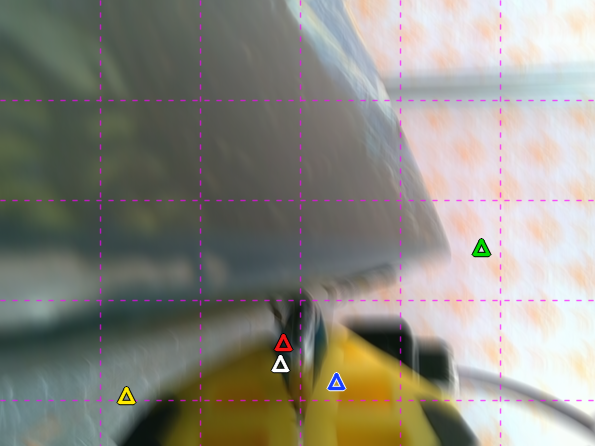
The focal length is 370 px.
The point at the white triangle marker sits 7.9 centimeters from the camera.
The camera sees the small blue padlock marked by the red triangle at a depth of 8.3 centimeters.
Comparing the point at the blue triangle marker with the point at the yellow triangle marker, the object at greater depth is the point at the yellow triangle marker.
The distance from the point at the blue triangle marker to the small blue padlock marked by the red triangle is 1.7 centimeters.
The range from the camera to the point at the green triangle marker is 65.3 centimeters.
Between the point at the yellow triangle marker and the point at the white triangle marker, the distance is 14.3 centimeters.
